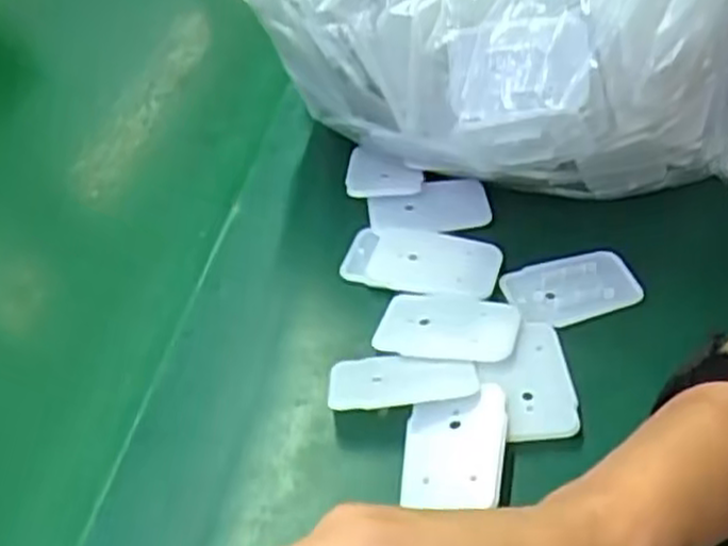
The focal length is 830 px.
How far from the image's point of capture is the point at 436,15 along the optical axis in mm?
398

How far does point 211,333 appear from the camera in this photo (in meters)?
0.439

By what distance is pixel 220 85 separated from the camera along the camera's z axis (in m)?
0.636

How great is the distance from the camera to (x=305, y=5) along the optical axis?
43.1cm

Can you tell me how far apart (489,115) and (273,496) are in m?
0.206

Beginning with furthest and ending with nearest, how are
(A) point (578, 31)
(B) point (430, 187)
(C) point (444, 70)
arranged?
(B) point (430, 187) → (C) point (444, 70) → (A) point (578, 31)

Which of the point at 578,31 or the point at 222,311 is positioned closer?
the point at 578,31

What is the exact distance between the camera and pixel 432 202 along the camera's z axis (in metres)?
0.483

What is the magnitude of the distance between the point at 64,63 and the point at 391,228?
0.570 meters

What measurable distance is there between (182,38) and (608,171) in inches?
14.95

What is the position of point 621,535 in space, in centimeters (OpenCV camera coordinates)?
(7.9, 8.0, 24.2)

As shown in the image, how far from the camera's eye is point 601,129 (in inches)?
15.78

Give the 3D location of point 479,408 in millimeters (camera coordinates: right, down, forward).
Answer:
(52, 61, 366)

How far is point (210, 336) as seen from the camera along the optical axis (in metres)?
0.437

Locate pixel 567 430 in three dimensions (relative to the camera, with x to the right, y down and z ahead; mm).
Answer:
(91, 71, 359)

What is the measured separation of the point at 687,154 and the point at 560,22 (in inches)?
4.75

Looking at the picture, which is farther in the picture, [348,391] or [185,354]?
[185,354]

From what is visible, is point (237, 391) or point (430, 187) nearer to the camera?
point (237, 391)

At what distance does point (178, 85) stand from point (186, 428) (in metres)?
0.323

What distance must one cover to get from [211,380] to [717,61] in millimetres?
302

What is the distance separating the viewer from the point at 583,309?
418mm

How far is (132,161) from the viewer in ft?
2.134

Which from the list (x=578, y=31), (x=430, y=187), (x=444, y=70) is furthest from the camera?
(x=430, y=187)
